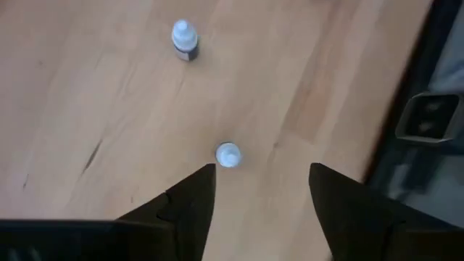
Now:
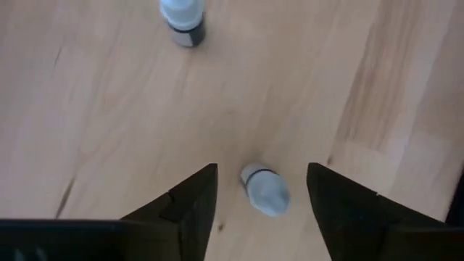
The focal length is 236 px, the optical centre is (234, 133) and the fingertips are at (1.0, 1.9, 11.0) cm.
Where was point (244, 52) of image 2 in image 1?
[224, 67]
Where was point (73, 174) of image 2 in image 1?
[101, 137]
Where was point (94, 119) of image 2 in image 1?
[119, 102]
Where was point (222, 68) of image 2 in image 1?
[208, 77]
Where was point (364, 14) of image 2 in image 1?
[305, 47]
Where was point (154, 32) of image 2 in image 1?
[164, 48]
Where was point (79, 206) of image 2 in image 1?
[102, 163]
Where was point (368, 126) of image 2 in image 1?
[304, 123]
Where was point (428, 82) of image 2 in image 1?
[346, 97]
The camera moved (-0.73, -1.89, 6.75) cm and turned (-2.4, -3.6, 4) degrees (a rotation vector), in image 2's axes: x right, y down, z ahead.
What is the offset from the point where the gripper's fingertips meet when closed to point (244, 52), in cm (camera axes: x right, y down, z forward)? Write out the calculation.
Same point in image 1: (224, 67)
Lens distortion: small, but the point shifts too little to triangulate reliably
Depth by eye ≈ 13.6 cm
Right of the camera = (x - centre x) · depth / focal length = (244 - 234) · 13.6 / 236 = 0.6 cm
Down from the camera = (y - centre y) · depth / focal length = (52 - 133) · 13.6 / 236 = -4.7 cm
From the fingertips = (right, down, depth) - fingertips = (0.6, -4.7, 13.6) - (1.0, 1.9, 11.0) = (-0.4, -6.6, 2.6) cm
If I closed now, would that point be between the fingertips? no
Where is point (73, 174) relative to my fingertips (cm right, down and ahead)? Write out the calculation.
Same point in image 1: (101, 137)
Lens distortion: small
Corrected for the turn = (101, 137) rotated by (2.4, 3.6, -4) degrees = (120, 136)
Disparity in x = 120 - 73 = 47 px
Pixels from centre = 120 - 234 = -114 px
Depth = (focal length · move right - pixels from centre · move ahead) / disparity = (236 · (-0.73) - (-114) · 6.75) / 47 = (-172.28 - (-769.5)) / 47 = 597.22 / 47 = 12.7 cm
Right of the camera = (x - centre x) · depth / focal length = (73 - 234) · 12.7 / 236 = -8.7 cm
Down from the camera = (y - centre y) · depth / focal length = (174 - 133) · 12.7 / 236 = 2.2 cm
From the fingertips = (right, down, depth) - fingertips = (-8.7, 2.2, 12.7) - (1.0, 1.9, 11.0) = (-9.7, 0.3, 1.7) cm
If I closed now, would that point be between the fingertips? no
